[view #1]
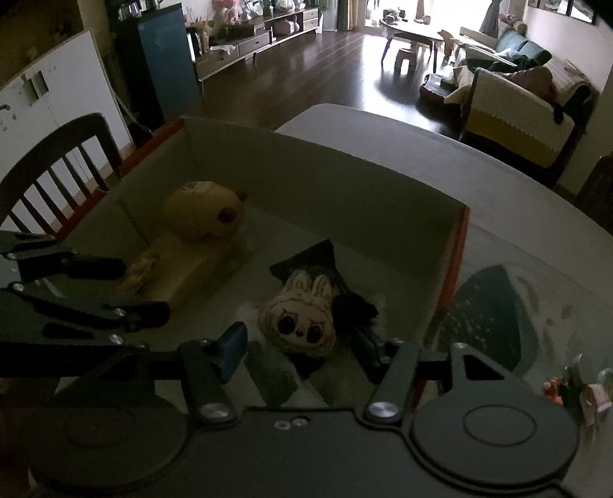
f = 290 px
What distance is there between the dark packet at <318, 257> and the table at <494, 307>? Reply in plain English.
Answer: roughly 7.6 in
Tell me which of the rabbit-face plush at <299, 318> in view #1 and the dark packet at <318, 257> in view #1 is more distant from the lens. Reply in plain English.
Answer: That would be the dark packet.
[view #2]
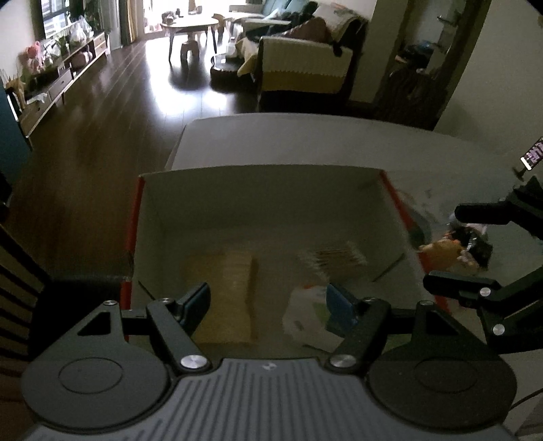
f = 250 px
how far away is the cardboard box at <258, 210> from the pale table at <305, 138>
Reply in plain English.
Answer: It comes to 9.3 in.
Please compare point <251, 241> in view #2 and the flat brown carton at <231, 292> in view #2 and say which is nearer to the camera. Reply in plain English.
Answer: That's the flat brown carton at <231, 292> in view #2.
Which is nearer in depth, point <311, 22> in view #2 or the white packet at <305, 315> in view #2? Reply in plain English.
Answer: The white packet at <305, 315> in view #2, I think.
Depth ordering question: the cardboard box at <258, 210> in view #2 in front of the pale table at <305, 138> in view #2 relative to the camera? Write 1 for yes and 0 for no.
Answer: 1
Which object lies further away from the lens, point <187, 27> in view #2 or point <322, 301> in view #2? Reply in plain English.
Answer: I think point <187, 27> in view #2.
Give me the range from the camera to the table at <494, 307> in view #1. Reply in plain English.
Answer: Looks like 9.6 in.
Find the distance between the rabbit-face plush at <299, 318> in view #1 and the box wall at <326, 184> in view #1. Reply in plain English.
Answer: It's about 4.6 in.
